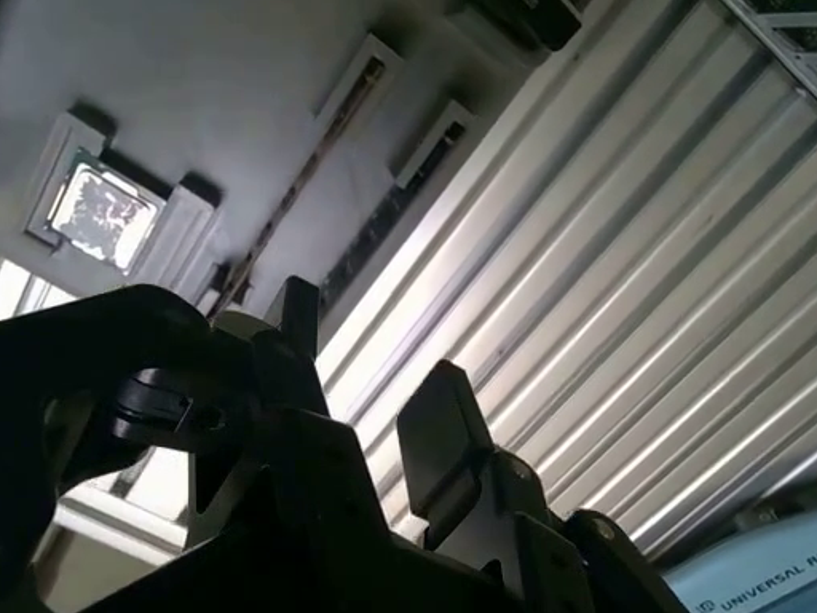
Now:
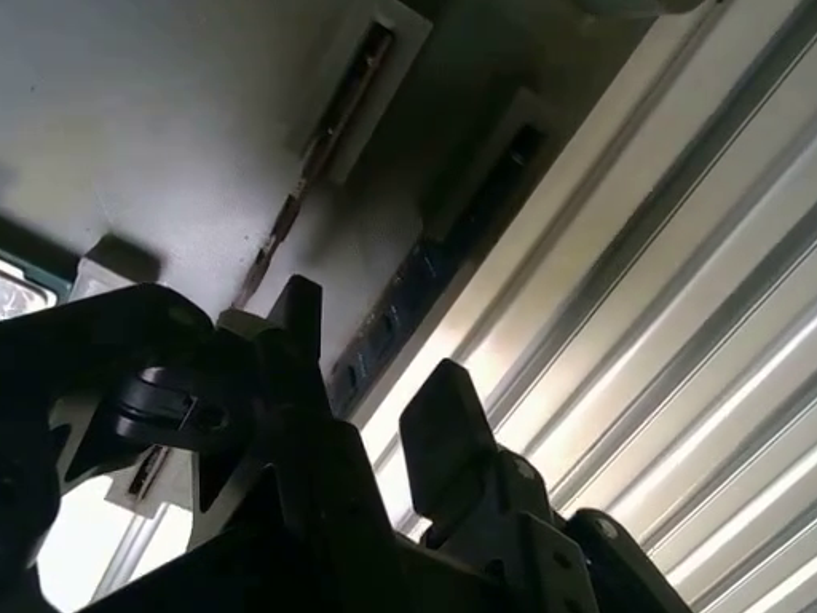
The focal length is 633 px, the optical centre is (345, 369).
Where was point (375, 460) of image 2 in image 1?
[350, 346]
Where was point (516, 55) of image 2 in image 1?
[453, 81]
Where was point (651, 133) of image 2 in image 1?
[535, 135]
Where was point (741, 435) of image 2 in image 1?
[594, 343]
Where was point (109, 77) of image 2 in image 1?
[206, 72]
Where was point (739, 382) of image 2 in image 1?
[592, 305]
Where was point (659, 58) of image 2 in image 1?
[539, 90]
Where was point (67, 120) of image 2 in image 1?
[176, 97]
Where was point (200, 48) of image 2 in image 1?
[265, 60]
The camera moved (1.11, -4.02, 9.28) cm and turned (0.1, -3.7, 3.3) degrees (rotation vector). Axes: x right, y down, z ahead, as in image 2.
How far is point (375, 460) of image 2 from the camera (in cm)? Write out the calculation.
Same point in image 1: (350, 346)
Lens distortion: small
Without the rotation = (350, 346) rotated by (-0.1, 3.7, -3.3) degrees = (390, 346)
Parallax in y = 346 − 460 = -114 px
Pixels from centre = 346 − 369 = -23 px
Depth = (focal length × move down − pixels from centre × move ahead) / parallax = (633 × (-4.02) − (-23) × 9.28) / (-114) = (-2544.66 − (-213.44)) / (-114) = -2331.22 / (-114) = 20.4 cm
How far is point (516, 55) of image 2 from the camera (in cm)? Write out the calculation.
Same point in image 1: (453, 81)
Lens distortion: small
Without the rotation = (453, 81) rotated by (-0.1, 3.7, -3.3) degrees = (478, 72)
Parallax in x = 478 − 516 = -38 px
Pixels from centre = 478 − 345 = 133 px
Depth = (focal length × move right − pixels from centre × move ahead) / parallax = (633 × 1.11 − 133 × 9.28) / (-38) = (702.63 − 1234.24) / (-38) = -531.61 / (-38) = 14.0 cm
